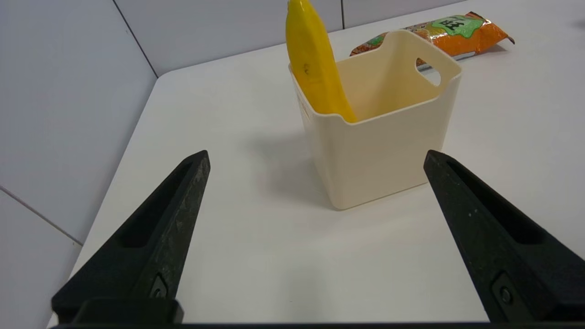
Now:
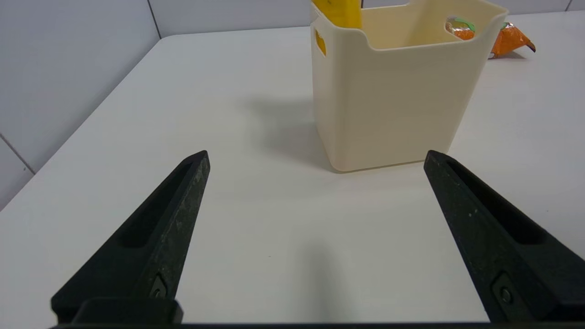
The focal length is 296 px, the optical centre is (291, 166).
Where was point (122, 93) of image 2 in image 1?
[134, 147]
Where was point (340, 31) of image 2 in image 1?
[319, 117]
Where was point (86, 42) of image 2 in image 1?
[94, 110]
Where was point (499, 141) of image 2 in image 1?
[482, 154]
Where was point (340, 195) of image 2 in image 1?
[342, 233]
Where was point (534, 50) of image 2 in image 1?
[513, 42]
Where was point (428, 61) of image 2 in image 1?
[400, 123]
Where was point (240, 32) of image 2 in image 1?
[229, 58]
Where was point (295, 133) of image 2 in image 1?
[296, 171]
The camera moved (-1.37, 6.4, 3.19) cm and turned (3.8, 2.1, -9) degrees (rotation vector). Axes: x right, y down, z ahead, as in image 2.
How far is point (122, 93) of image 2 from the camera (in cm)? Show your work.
Match in image 1: (134, 147)
Lens distortion: small
Corrected for the turn = (134, 147) rotated by (-3.8, -2.1, 9) degrees = (124, 141)
Parallax in y = 141 - 93 = 48 px
Pixels from centre = 141 - 166 = -25 px
Depth = (focal length × move down - pixels from centre × move ahead) / parallax = (296 × 6.4 - (-25) × 3.19) / 48 = (1894.4 - (-79.75)) / 48 = 1974.15 / 48 = 41.1 cm
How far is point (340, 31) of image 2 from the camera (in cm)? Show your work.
Match in image 1: (319, 117)
Lens distortion: small
Corrected for the turn = (319, 117) rotated by (-3.8, -2.1, 9) degrees = (314, 141)
Parallax in y = 141 - 31 = 110 px
Pixels from centre = 141 - 166 = -25 px
Depth = (focal length × move down - pixels from centre × move ahead) / parallax = (296 × 6.4 - (-25) × 3.19) / 110 = (1894.4 - (-79.75)) / 110 = 1974.15 / 110 = 17.9 cm
